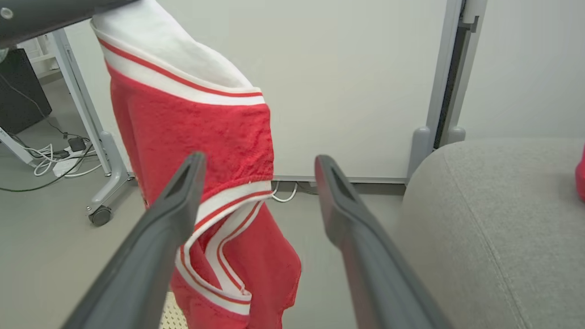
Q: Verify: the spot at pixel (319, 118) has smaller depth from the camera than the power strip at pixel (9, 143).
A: yes
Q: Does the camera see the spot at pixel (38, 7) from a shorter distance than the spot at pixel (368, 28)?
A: yes
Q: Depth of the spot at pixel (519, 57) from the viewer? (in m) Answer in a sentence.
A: The camera is separated from the spot at pixel (519, 57) by 0.617 meters.
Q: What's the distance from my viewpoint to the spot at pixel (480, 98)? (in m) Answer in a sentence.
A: Looking through the camera, the spot at pixel (480, 98) is about 0.681 meters away.
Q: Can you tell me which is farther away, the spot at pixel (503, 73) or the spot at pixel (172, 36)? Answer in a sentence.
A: Ranking the spot at pixel (503, 73) and the spot at pixel (172, 36) by depth, the farther comes out as the spot at pixel (503, 73).
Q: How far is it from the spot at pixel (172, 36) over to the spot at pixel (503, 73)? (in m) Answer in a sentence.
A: From the spot at pixel (172, 36) to the spot at pixel (503, 73) it is 0.743 meters.
